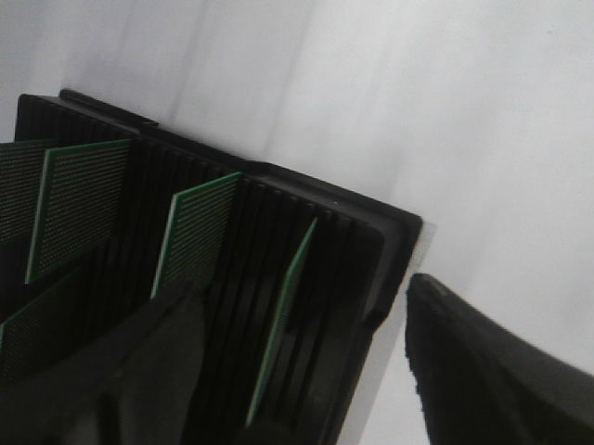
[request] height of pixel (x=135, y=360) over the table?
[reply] It's 6.6 in up.
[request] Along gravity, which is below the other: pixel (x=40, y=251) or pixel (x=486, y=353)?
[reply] It's pixel (x=40, y=251).
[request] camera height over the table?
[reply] The camera is at 9.0 in.
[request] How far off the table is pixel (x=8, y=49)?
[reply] It's 0.0 in up.
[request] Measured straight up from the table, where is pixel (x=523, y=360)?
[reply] Its height is 5.5 in.
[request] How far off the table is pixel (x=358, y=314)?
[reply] Its height is 1.2 in.
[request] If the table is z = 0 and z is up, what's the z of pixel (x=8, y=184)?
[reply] It's 2.7 in up.
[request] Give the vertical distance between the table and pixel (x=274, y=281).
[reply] It's 1.2 in up.
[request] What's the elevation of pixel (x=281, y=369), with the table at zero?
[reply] Its height is 1.0 in.
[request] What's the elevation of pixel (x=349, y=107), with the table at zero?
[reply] It's 0.0 in up.
